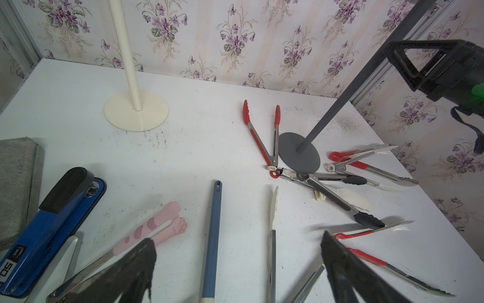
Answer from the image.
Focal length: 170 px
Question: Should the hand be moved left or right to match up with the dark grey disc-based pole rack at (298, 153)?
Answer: Right for the dark grey disc-based pole rack at (298, 153).

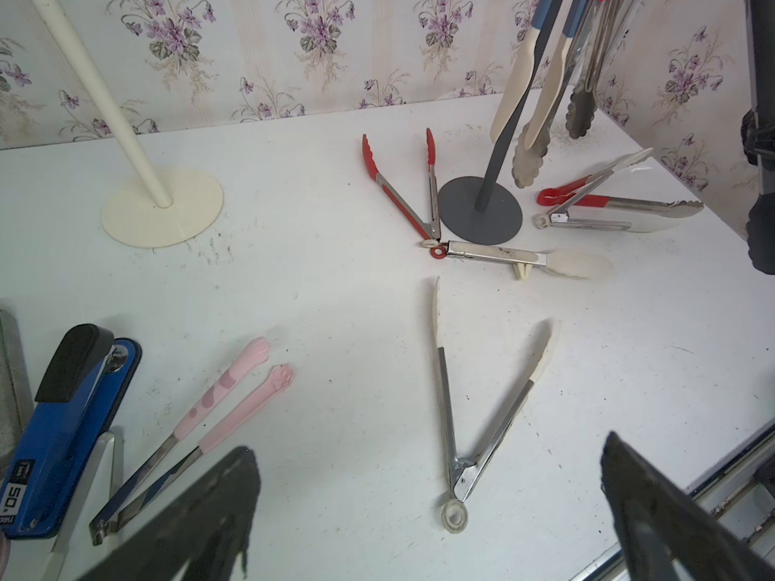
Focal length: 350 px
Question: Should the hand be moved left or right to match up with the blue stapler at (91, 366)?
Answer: Left for the blue stapler at (91, 366).

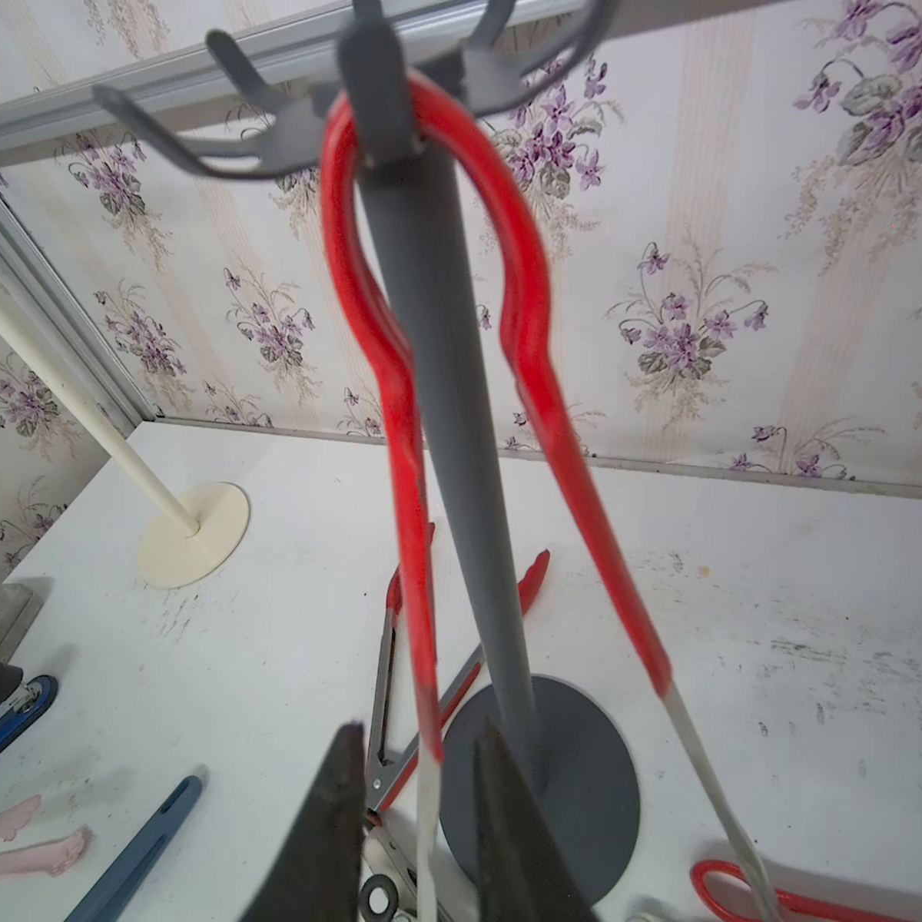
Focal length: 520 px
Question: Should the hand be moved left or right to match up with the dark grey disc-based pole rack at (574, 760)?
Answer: Right for the dark grey disc-based pole rack at (574, 760).

